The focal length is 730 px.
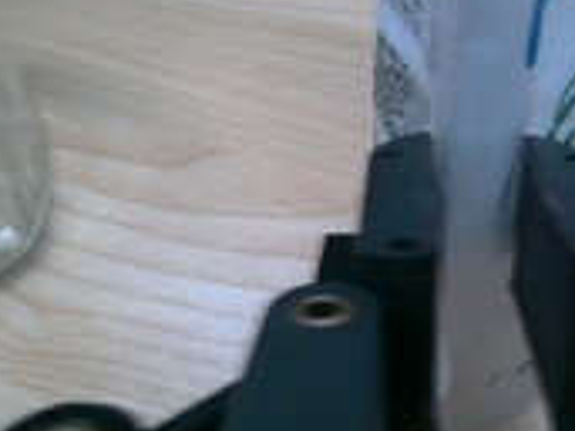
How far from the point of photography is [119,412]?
2.63 inches

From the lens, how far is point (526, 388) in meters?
0.15

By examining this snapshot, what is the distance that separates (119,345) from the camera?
0.19 meters

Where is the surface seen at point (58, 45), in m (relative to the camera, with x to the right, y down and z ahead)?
(-0.081, -0.062, 0.277)

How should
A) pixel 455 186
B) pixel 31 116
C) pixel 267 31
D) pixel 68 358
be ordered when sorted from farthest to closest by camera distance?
pixel 267 31 > pixel 31 116 > pixel 68 358 > pixel 455 186

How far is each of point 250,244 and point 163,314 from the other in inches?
1.13

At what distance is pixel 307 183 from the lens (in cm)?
21.4

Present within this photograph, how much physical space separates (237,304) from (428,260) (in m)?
0.12

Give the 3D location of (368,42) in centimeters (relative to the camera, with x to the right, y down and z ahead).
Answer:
(2.9, -6.2, 25.6)

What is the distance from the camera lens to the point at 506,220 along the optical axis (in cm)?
9.9

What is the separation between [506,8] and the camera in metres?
0.08

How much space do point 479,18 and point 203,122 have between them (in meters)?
0.16

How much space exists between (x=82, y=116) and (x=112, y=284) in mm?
72

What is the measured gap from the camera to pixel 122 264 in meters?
0.20

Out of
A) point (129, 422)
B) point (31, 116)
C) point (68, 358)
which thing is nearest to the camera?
point (129, 422)

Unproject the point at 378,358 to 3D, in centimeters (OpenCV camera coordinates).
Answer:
(0.8, 1.3, 6.6)

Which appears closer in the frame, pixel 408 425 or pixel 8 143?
pixel 408 425

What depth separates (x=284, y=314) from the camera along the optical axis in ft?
0.24

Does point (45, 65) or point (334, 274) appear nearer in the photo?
point (334, 274)

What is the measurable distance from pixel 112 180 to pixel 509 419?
0.433 ft

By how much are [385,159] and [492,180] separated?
1.5 centimetres

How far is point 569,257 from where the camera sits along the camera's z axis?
73 mm

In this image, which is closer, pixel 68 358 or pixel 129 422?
pixel 129 422
